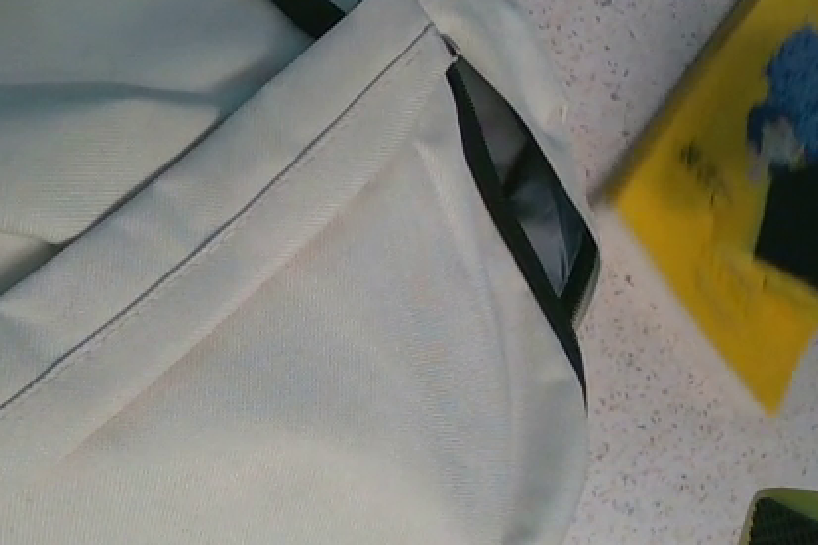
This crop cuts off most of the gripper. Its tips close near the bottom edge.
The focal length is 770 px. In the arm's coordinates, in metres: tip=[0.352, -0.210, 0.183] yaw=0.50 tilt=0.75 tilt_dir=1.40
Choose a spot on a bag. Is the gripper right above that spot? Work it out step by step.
Bag: at (210, 363)
Spot straight below the gripper: (127, 413)
Error right in the image ≈ 0.021 m
Error up in the image ≈ 0.012 m
Image right, in the arm's axes = (cos(yaw), sin(yaw)) = (cos(0.50), sin(0.50)) = (0.878, 0.479)
Image up, in the arm's axes = (-sin(yaw), cos(yaw)) = (-0.479, 0.878)
Move = error right × image right + error up × image up = 0.021 × (0.878, 0.479) + 0.012 × (-0.479, 0.878) = (0.013, 0.021) m
New position = tip + move = (0.352, -0.210) + (0.013, 0.021) = (0.365, -0.189) m
Length of the move = √(0.013² + 0.021²) = 0.025 m
Lined up (within 0.02 m)? 0.025 ≥ 0.02, so no
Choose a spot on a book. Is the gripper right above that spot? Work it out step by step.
Book: at (715, 195)
Spot straight below the gripper: (127, 413)
Error right in the image ≈ 0.287 m
Error up in the image ≈ 0.084 m
Image right, in the arm's axes = (cos(yaw), sin(yaw)) = (cos(0.50), sin(0.50)) = (0.878, 0.479)
Image up, in the arm's axes = (-sin(yaw), cos(yaw)) = (-0.479, 0.878)
Move = error right × image right + error up × image up = 0.287 × (0.878, 0.479) + 0.084 × (-0.479, 0.878) = (0.212, 0.211) m
New position = tip + move = (0.352, -0.210) + (0.212, 0.211) = (0.564, 0.001) m
Length of the move = √(0.212² + 0.211²) = 0.299 m
Lined up (within 0.02 m)? 0.299 ≥ 0.02, so no
